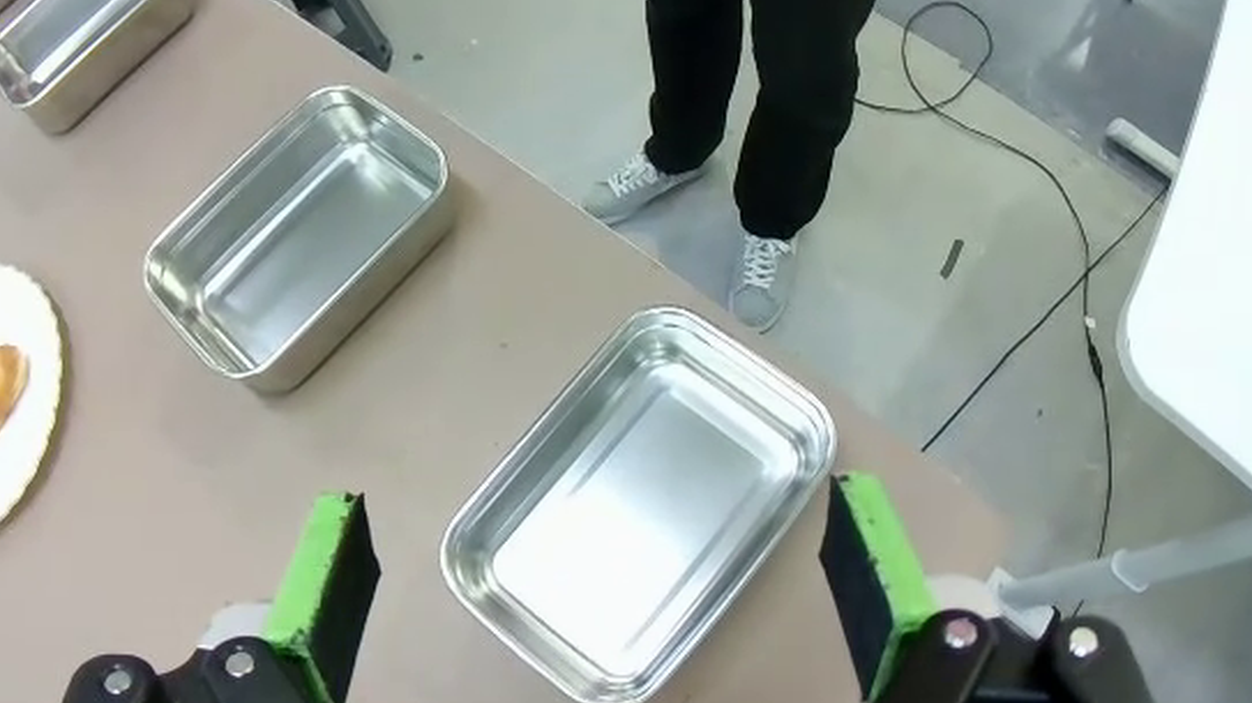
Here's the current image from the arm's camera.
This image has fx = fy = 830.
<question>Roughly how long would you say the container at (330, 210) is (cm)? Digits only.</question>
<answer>19.4</answer>
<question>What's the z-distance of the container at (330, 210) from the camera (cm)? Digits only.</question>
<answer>54.5</answer>
